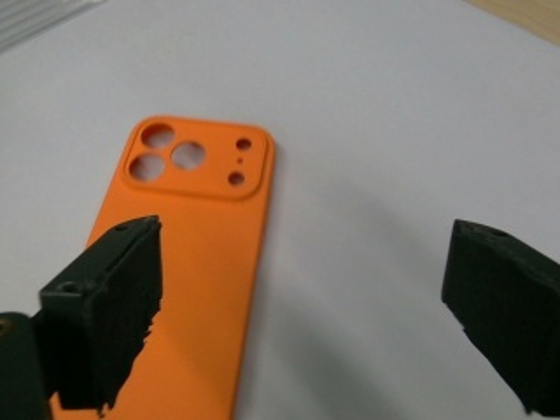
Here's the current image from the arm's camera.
**Depth-wise, the spot at pixel 172,261 or the spot at pixel 161,132: which comes first?**
The spot at pixel 172,261.

**Guess how far the spot at pixel 410,270 is from the lens. Answer in millimetres.**
173 millimeters.

**Depth reading at the spot at pixel 69,310 in millimetres?**
60 millimeters.

**Calculate the distance from the spot at pixel 69,310 to the spot at pixel 487,235. Answer in millimetres.**
86 millimeters.

**Judging by depth only, is the spot at pixel 487,235 nearer to the viewer than the spot at pixel 412,195? True or false?**
True.

